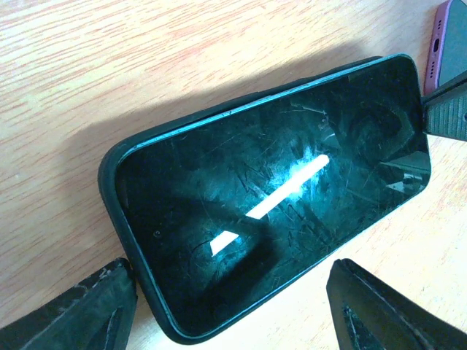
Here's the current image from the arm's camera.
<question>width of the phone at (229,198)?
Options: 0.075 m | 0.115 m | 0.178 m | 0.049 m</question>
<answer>0.075 m</answer>
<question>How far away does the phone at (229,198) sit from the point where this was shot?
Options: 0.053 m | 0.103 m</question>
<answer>0.103 m</answer>
